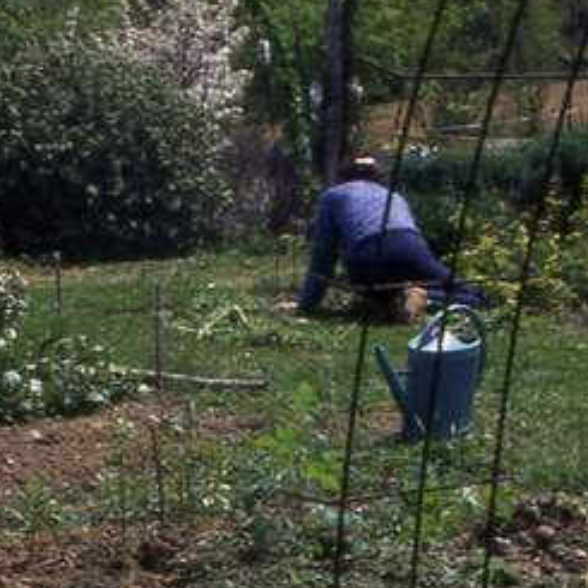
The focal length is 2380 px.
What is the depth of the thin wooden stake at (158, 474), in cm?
907.8
